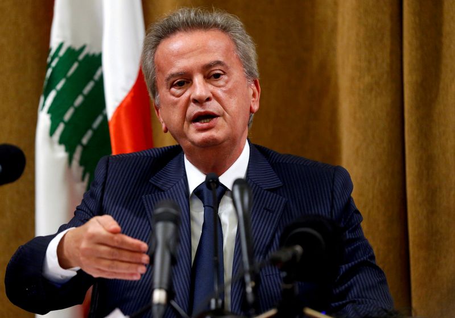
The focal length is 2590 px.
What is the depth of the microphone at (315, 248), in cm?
339.6
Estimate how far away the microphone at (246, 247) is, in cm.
338.3
